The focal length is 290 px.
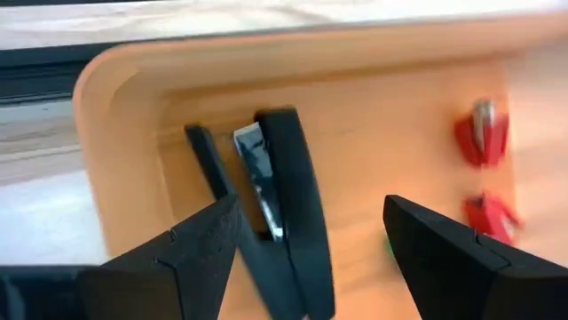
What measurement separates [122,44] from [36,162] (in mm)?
72

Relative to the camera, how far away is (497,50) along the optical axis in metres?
0.190

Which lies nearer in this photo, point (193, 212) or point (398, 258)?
point (398, 258)

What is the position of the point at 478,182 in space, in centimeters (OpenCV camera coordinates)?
(13.6, 1.4, 20.1)

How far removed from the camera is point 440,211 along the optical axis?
0.195 m

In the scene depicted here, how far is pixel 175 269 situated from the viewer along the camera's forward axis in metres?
0.058

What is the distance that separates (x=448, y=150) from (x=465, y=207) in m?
0.043

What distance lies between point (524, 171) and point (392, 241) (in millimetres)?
176

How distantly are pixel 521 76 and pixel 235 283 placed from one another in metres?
0.236

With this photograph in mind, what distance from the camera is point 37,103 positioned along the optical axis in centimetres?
13.8

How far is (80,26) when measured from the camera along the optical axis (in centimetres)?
13.9

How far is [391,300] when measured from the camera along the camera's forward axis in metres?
0.193

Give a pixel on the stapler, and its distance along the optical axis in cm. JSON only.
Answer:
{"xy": [280, 209], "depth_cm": 14.2}

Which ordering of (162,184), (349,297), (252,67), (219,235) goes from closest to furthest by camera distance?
1. (219,235)
2. (252,67)
3. (162,184)
4. (349,297)

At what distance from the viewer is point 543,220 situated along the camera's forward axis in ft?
0.711

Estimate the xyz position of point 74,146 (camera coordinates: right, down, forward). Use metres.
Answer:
(-0.106, -0.008, 0.143)

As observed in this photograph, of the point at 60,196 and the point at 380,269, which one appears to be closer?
the point at 60,196

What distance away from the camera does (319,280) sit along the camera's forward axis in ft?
0.484
